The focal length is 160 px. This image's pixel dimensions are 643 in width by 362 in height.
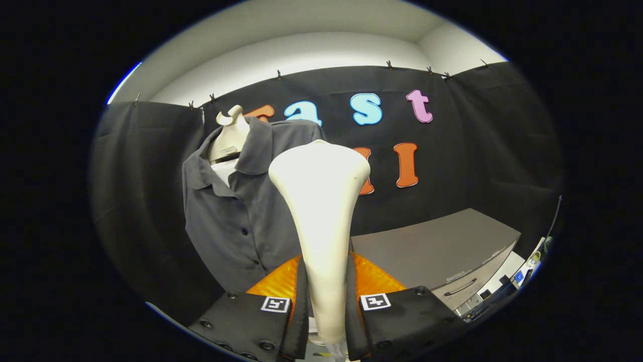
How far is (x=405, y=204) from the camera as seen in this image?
107.1 cm

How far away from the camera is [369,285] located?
0.08 metres

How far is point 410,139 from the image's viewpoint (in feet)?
3.18

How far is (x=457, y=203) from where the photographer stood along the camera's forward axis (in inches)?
39.76

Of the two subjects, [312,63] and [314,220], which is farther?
[312,63]

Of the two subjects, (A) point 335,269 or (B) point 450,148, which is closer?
(A) point 335,269

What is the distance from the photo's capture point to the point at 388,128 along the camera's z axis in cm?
96.1

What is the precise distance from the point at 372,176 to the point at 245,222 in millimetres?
886

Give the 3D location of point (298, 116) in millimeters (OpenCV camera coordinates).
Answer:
(-177, -492, 950)

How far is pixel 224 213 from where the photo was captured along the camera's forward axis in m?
0.32

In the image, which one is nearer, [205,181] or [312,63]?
[205,181]

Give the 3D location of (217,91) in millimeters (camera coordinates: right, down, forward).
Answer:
(-936, -905, 910)

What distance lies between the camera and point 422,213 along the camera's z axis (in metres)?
1.07

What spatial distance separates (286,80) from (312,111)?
36.1 centimetres

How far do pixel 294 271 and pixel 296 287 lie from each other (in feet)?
0.07

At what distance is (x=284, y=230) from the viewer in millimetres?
320

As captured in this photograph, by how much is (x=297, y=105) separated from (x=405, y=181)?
945 millimetres
